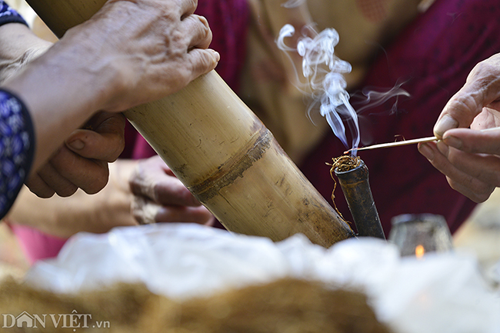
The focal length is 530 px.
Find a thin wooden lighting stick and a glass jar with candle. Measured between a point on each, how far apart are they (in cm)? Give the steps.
Thin wooden lighting stick: at (394, 144), depth ≈ 43.6 cm
Glass jar with candle: at (420, 234), depth ≈ 43.3 cm
Difference across the image ≈ 7.7 cm
Depth difference = 43.6 − 43.3 = 0.3 cm
Straight-line distance = √(difference across the image² + depth difference²) = √(7.7² + 0.3²) = 7.7 cm
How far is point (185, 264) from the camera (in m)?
0.327
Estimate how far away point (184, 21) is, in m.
0.394
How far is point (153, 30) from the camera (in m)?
0.371
